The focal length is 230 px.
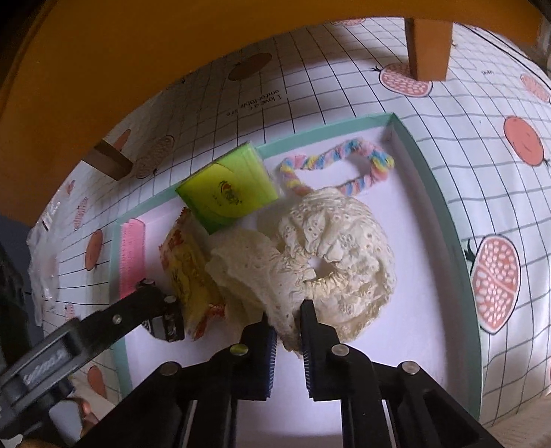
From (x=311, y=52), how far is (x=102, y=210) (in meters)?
0.387

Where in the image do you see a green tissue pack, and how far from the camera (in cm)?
[228, 190], 15.5 cm

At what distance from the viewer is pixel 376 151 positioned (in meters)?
0.139

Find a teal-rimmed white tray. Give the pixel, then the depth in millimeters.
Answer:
[431, 190], 120 millimeters

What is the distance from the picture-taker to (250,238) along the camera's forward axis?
12.6 centimetres

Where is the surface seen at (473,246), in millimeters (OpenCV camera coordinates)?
(133, 11, 110)

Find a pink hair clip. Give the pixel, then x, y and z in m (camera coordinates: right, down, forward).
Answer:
(131, 251), at (-0.147, 0.024, 0.199)

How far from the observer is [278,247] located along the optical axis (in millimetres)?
128

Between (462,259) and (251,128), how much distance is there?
21.2 centimetres

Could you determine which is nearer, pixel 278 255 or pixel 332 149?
pixel 278 255

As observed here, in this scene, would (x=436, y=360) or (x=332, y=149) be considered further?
(x=332, y=149)

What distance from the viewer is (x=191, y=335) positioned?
13.9 centimetres

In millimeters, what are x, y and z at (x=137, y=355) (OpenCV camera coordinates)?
(-147, 133, 179)

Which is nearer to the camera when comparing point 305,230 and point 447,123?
point 305,230

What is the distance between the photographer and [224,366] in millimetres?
65

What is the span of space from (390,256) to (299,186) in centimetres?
7.7

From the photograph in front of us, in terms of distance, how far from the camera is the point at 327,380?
0.061 meters

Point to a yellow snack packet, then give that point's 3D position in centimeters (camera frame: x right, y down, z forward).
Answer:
[187, 273], at (-6.3, 3.4, 15.2)

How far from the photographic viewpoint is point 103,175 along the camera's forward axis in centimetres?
33.8

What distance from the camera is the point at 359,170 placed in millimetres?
161

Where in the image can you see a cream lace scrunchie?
(338, 251)

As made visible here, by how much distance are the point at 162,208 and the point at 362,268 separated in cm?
19.3
